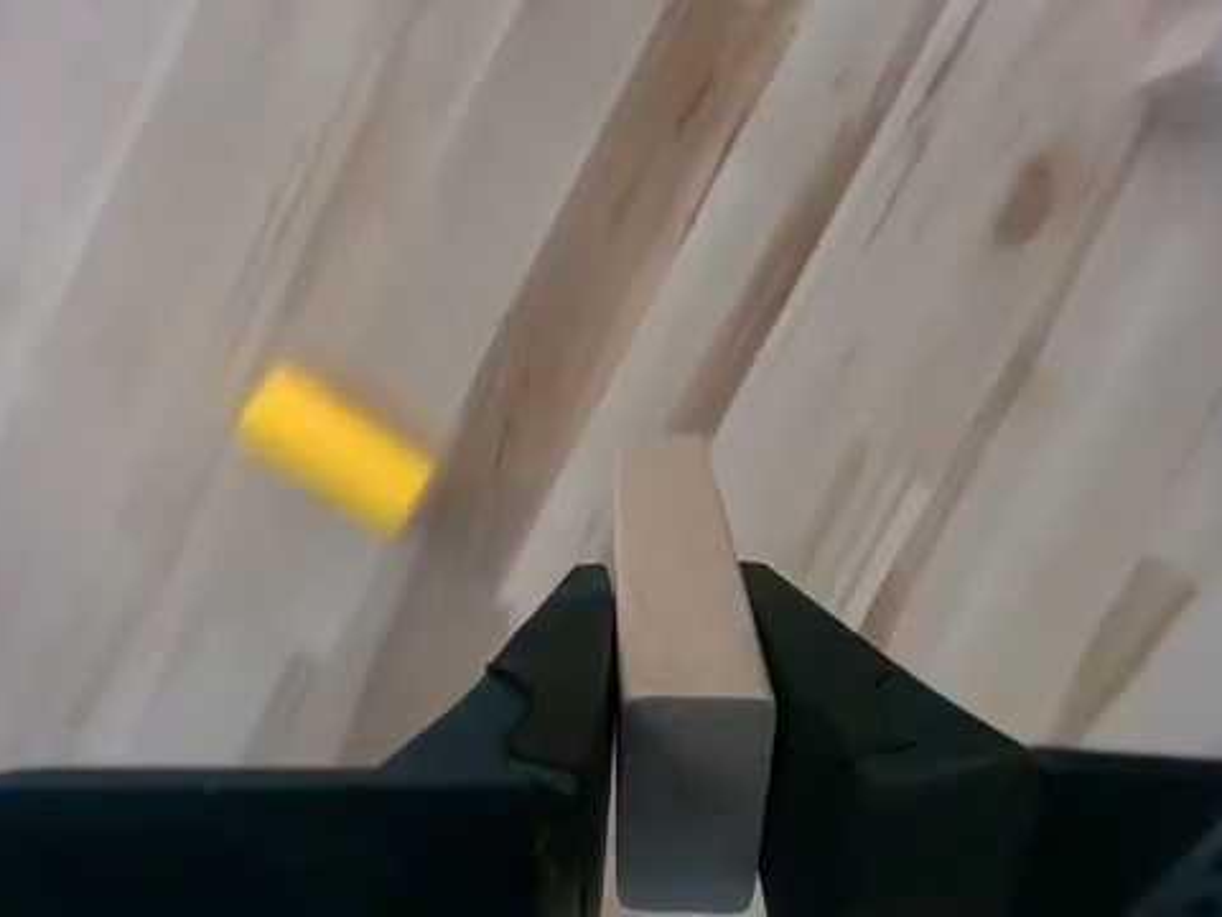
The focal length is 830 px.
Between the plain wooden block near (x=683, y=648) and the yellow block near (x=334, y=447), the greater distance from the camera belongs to the yellow block.
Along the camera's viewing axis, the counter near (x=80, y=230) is 11 in out.
